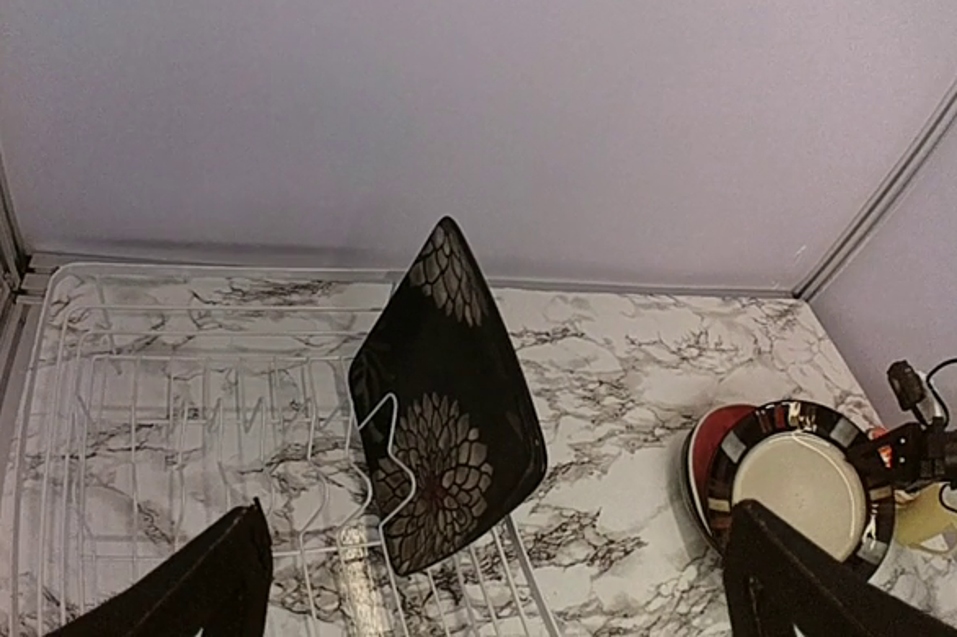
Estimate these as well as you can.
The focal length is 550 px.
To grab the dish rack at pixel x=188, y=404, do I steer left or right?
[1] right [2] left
2

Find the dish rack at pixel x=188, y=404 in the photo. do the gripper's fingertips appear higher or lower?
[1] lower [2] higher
1

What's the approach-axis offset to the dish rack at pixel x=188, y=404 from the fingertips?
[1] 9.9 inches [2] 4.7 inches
1

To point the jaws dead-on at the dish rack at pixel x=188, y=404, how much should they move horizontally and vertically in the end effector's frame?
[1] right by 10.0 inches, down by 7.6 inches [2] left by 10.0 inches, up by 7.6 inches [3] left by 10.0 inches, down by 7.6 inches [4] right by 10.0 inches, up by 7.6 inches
3

